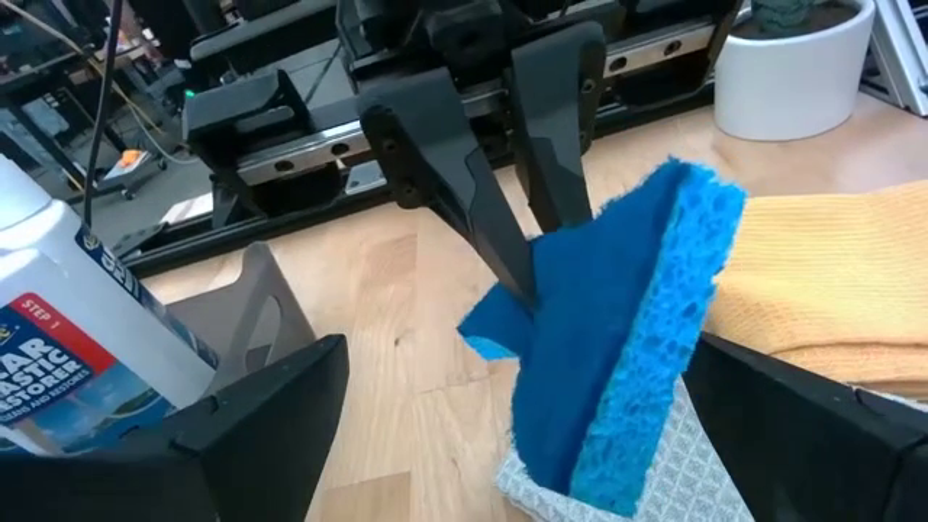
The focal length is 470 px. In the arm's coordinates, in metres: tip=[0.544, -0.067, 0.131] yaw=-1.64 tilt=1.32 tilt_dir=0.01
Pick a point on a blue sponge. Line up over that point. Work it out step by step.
Blue sponge: at (601, 342)
Where the gripper would land: (517, 366)
Offset right in the picture: about 0.018 m
Offset up in the picture: about -0.016 m, after correcting for the viewing angle (in raw pixels, the point is above the landing spot)
Picture right, in the arm's axes = (cos(yaw), sin(yaw)) = (cos(-1.64), sin(-1.64)) = (-0.069, -0.998)
Picture up, in the arm's axes = (-sin(yaw), cos(yaw)) = (0.998, -0.069)
Move = offset right * picture right + offset up * picture up = 0.018 * (-0.069, -0.998) + (-0.016) * (0.998, -0.069) = (-0.017, -0.017) m
Goal = tip + move = (0.544, -0.067) + (-0.017, -0.017) = (0.527, -0.084) m
Distance to move = sqrt((-0.017)^2 + (-0.017)^2) = 0.024 m
Lined up to begin with (within 0.02 m)? 0.024 >= 0.02, so no
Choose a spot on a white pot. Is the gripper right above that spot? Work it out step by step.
White pot: at (788, 79)
Where the gripper would land: (517, 366)
Offset right in the picture: about 0.202 m
Offset up in the picture: about 0.259 m
Picture right, in the arm's axes = (cos(yaw), sin(yaw)) = (cos(-1.64), sin(-1.64)) = (-0.069, -0.998)
Picture up, in the arm's axes = (-sin(yaw), cos(yaw)) = (0.998, -0.069)
Move = offset right * picture right + offset up * picture up = 0.202 * (-0.069, -0.998) + 0.259 * (0.998, -0.069) = (0.245, -0.219) m
Goal = tip + move = (0.544, -0.067) + (0.245, -0.219) = (0.789, -0.286) m
Distance to move = sqrt(0.245^2 + (-0.219)^2) = 0.329 m
Lined up (within 0.02 m)? 0.329 >= 0.02, so no
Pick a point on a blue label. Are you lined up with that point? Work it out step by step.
Blue label: at (97, 253)
Where the gripper would land: (517, 366)
Offset right in the picture: about -0.209 m
Offset up in the picture: about 0.122 m
Picture right, in the arm's axes = (cos(yaw), sin(yaw)) = (cos(-1.64), sin(-1.64)) = (-0.069, -0.998)
Picture up, in the arm's axes = (-sin(yaw), cos(yaw)) = (0.998, -0.069)
Move = offset right * picture right + offset up * picture up = -0.209 * (-0.069, -0.998) + 0.122 * (0.998, -0.069) = (0.136, 0.200) m
Goal = tip + move = (0.544, -0.067) + (0.136, 0.200) = (0.680, 0.133) m
Distance to move = sqrt(0.136^2 + 0.200^2) = 0.242 m
Lined up (within 0.02 m)? 0.242 >= 0.02, so no
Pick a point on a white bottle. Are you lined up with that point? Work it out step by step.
White bottle: at (105, 363)
Where the gripper would land: (517, 366)
Offset right in the picture: about -0.194 m
Offset up in the picture: about 0.071 m
Picture right, in the arm's axes = (cos(yaw), sin(yaw)) = (cos(-1.64), sin(-1.64)) = (-0.069, -0.998)
Picture up, in the arm's axes = (-sin(yaw), cos(yaw)) = (0.998, -0.069)
Move = offset right * picture right + offset up * picture up = -0.194 * (-0.069, -0.998) + 0.071 * (0.998, -0.069) = (0.084, 0.189) m
Goal = tip + move = (0.544, -0.067) + (0.084, 0.189) = (0.628, 0.122) m
Distance to move = sqrt(0.084^2 + 0.189^2) = 0.207 m
Lined up (within 0.02 m)? 0.207 >= 0.02, so no
